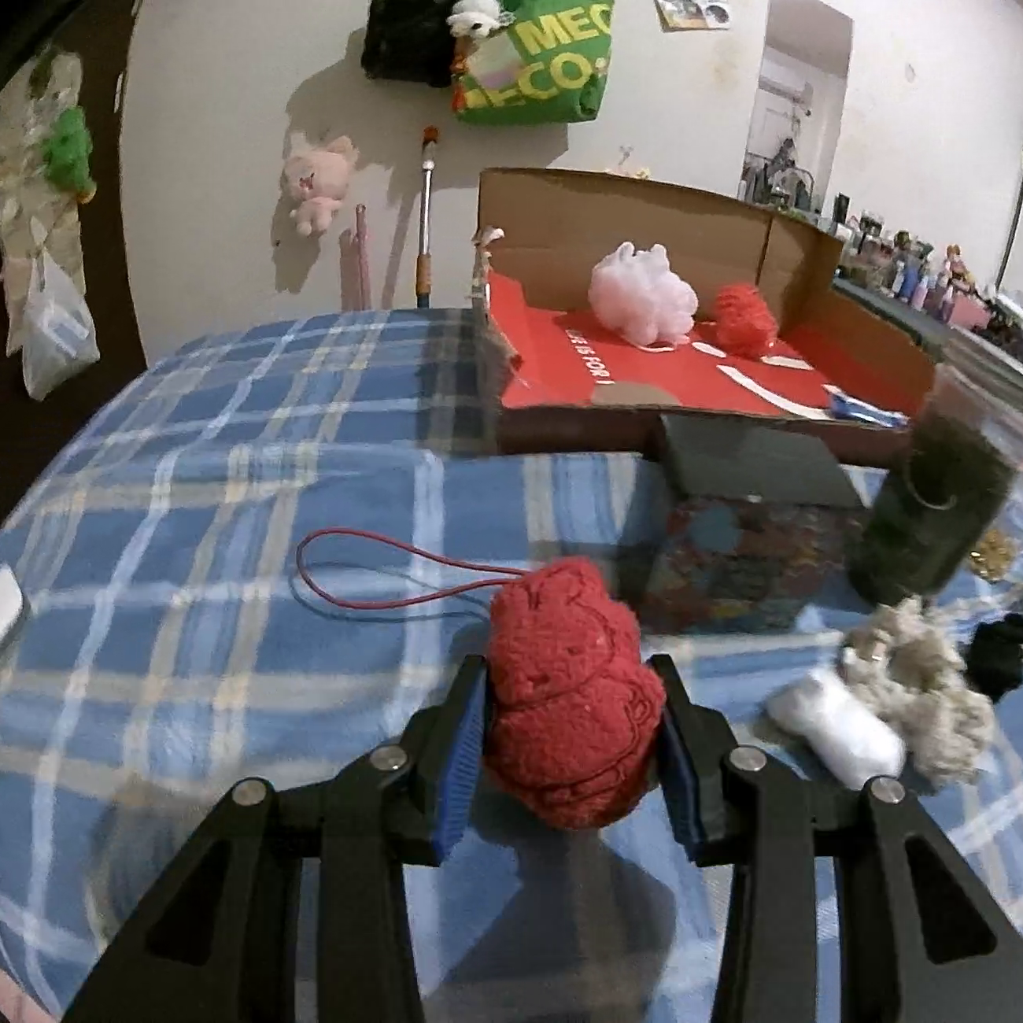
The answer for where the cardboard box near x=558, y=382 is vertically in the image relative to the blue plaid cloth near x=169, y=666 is up.
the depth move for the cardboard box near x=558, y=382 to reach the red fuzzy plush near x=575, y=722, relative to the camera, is closer
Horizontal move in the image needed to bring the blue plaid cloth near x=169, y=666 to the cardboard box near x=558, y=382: right.
